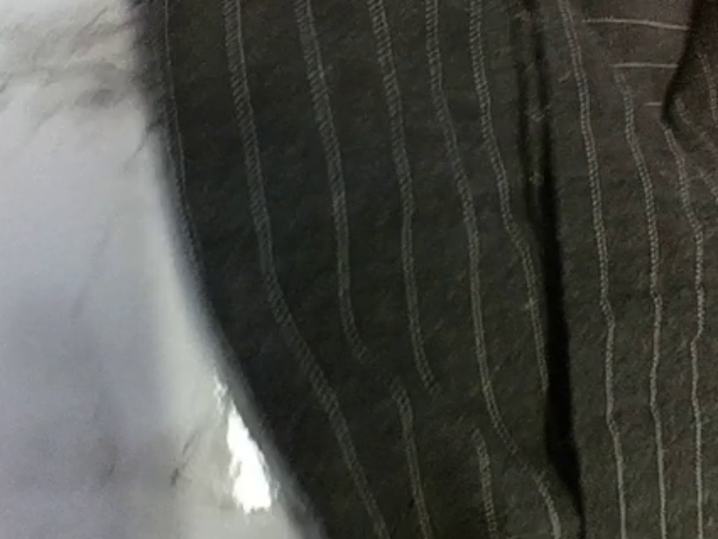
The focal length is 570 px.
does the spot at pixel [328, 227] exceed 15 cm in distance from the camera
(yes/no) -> no
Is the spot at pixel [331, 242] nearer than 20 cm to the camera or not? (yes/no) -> yes
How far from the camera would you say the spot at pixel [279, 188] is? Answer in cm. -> About 9.7 cm from the camera.
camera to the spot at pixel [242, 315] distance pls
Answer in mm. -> Maybe 98 mm.
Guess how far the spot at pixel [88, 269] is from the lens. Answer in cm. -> Its depth is about 9.2 cm.
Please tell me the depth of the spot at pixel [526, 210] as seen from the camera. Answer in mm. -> About 111 mm from the camera.
